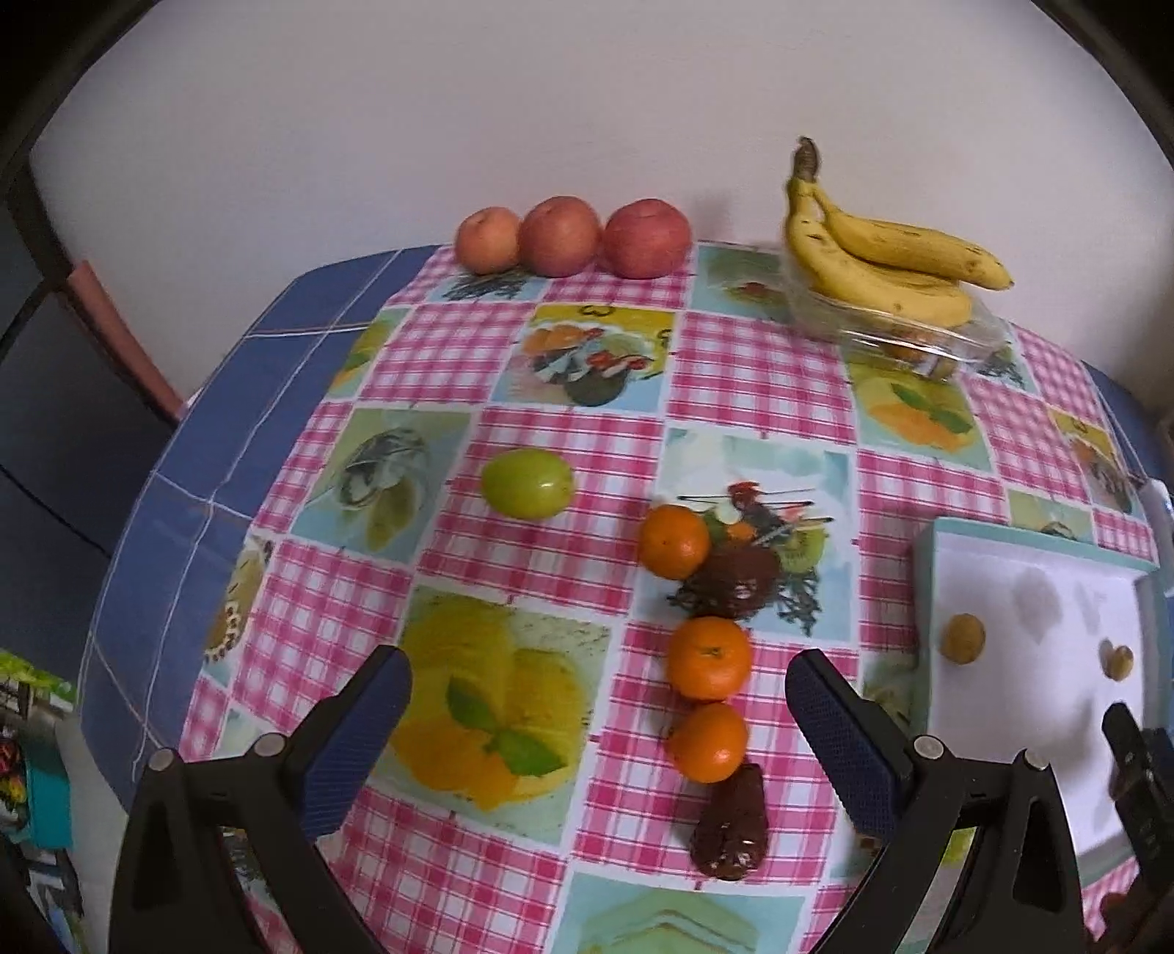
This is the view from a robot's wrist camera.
Question: For a loop over y counting up from 0 in top-left-origin pixel coordinates, which is reached first, the dark brown fruit located at (x=727, y=846) or the green fruit located at (x=527, y=481)?
Answer: The green fruit.

Question: If you rotated this photo by 180 degrees, would the green fruit located at (x=527, y=481) be the higher of the two, compared with the dark brown fruit located at (x=727, y=846)?
Answer: No.

Question: If the dark brown fruit located at (x=727, y=846) and the green fruit located at (x=527, y=481) were packed in a box in reverse order from how the photo shows them, which side would the dark brown fruit located at (x=727, y=846) be on, right or left?
Answer: Left.

Question: In a swap of the green fruit located at (x=527, y=481) and the dark brown fruit located at (x=727, y=846), is the green fruit located at (x=527, y=481)'s trip across the image toward the right or left?
Answer: Right.

